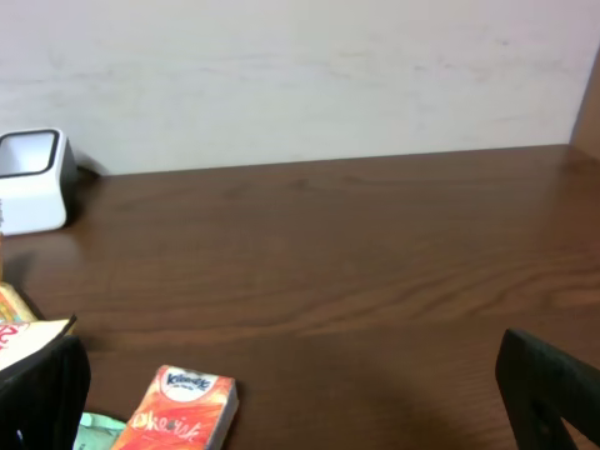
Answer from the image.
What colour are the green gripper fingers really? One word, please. Black
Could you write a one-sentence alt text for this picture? A few small items sit at the left side of a mostly empty brown surface, with black gripper fingers at the lower edges.
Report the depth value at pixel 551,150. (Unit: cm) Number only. 65.4
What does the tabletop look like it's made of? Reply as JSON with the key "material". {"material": "wood"}
